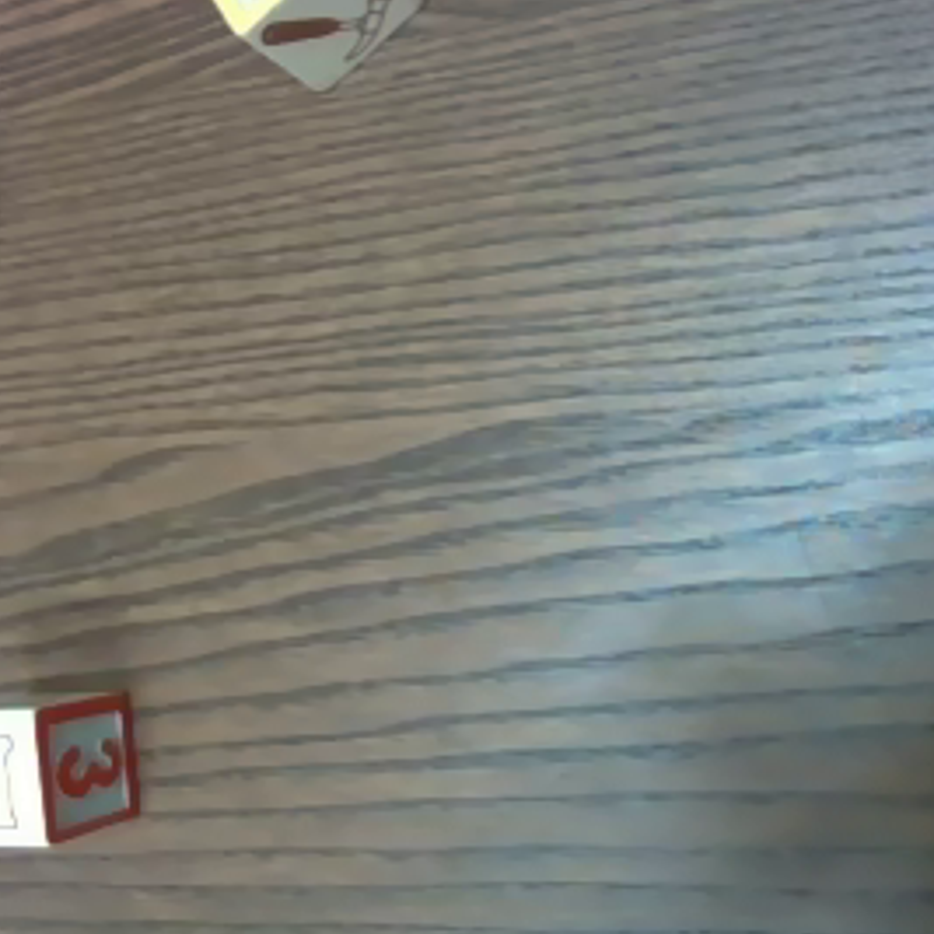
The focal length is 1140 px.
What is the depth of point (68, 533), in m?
0.266
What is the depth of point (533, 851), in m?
0.232
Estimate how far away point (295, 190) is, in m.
0.241
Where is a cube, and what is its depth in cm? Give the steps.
Location: (36, 767)
Edge pixels: (26, 706), (40, 845)
Size in pixels = √((40 - 26)² + (845 - 706)²) = 140 px
True size ≈ 2.9 cm
Depth = focal length · true size / size in pixels = 1140 · 2.9 / 140 = 23.6 cm
